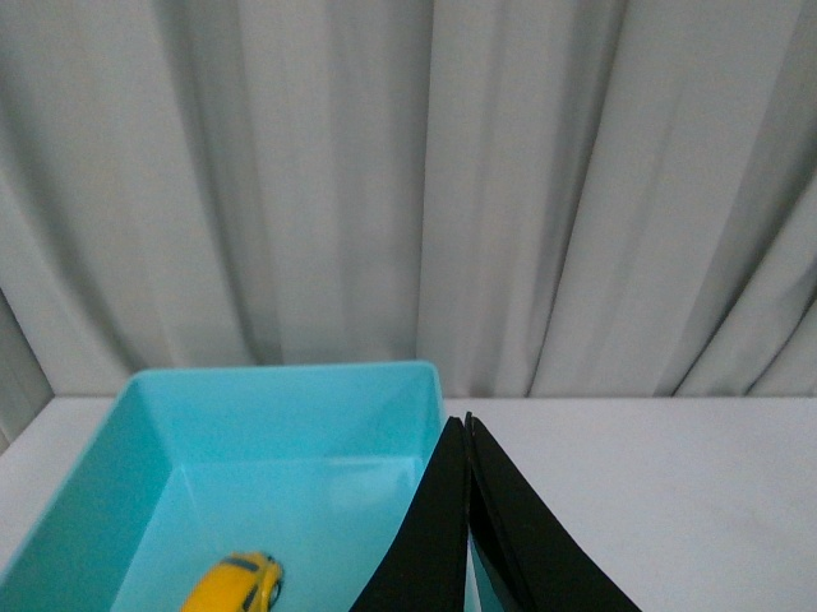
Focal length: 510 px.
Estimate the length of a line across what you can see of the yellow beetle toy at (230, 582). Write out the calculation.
Real size ≈ 5.6 cm
Opposite edges: (198, 582), (281, 582)
Size in the image = 281 - 198 = 83 px
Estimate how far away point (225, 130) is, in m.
0.378
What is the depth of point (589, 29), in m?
0.341
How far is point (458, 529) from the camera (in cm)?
6.9
